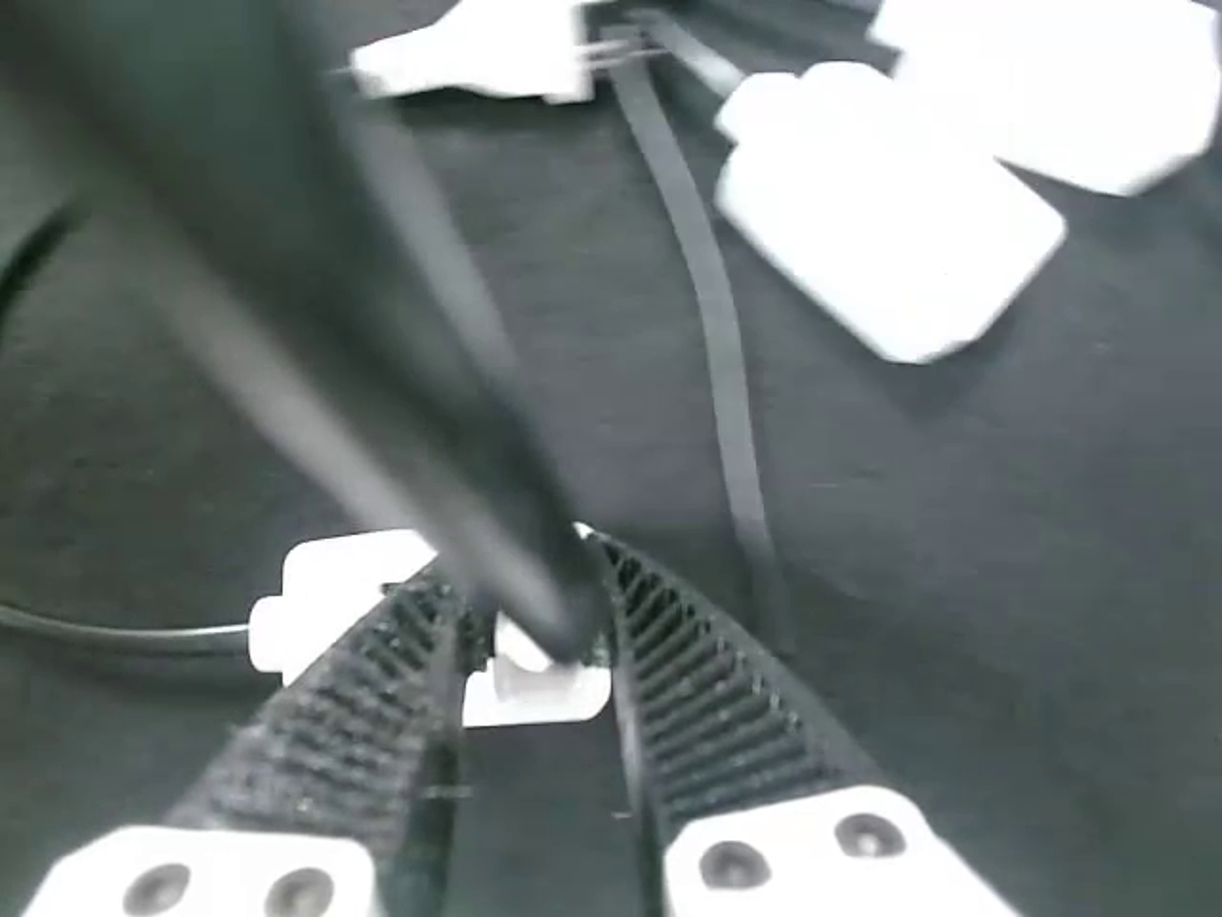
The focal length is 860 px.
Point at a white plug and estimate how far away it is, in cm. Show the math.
Location: (503, 48)
Edges: (356, 51), (587, 51)
Size in pixels = 587 - 356 = 231 px
Real size ~ 4.6 cm
Depth = focal length * real size / size in pixels = 860 * 4.6 / 231 = 17.1 cm
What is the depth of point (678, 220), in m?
0.169
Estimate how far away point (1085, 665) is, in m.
0.157
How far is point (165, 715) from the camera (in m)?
0.155
